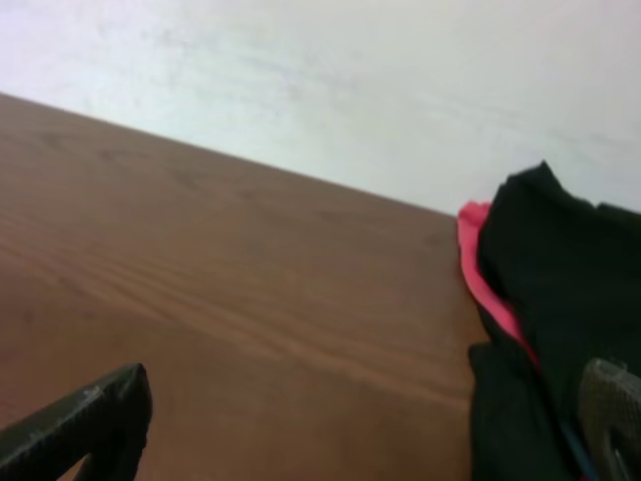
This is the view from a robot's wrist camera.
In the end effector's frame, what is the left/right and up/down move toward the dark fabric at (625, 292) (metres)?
To line the gripper up with the dark fabric at (625, 292) in its own frame, it should move 0.264m to the right and 0.159m down.
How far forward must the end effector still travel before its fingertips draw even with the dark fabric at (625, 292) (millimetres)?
Something like 302mm.
